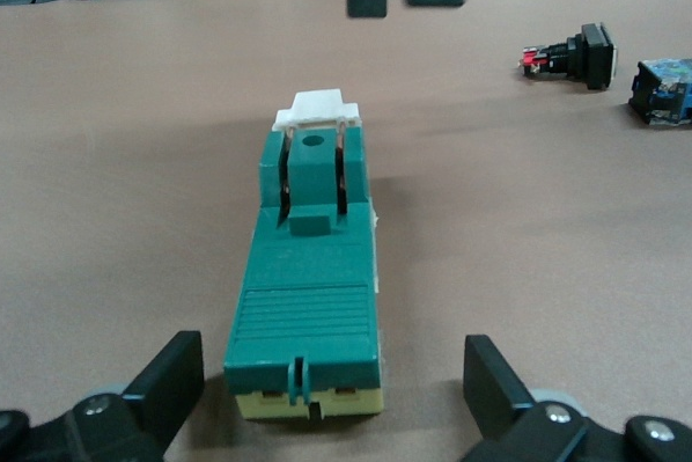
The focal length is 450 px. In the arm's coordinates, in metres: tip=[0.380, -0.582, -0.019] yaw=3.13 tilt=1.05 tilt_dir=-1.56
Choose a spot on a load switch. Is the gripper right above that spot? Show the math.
Load switch: pixel (314, 277)
Going straight down, the gripper lands at: (334, 358)
Offset right in the image ≈ -0.003 m
Offset up in the image ≈ 0.003 m
Image right, in the arm's axes = (cos(yaw), sin(yaw)) = (cos(3.13), sin(3.13)) = (-1.000, 0.012)
Image up, in the arm's axes = (-sin(yaw), cos(yaw)) = (-0.012, -1.000)
Move = offset right · image right + offset up · image up = -0.003 · (-1.000, 0.012) + 0.003 · (-0.012, -1.000) = (0.003, -0.003) m
Target = tip + move = (0.380, -0.582) + (0.003, -0.003) = (0.383, -0.585) m
Distance to move = √(0.003² + (-0.003)²) = 0.004 m
Lined up (within 0.02 m)? 0.004 < 0.02, so yes
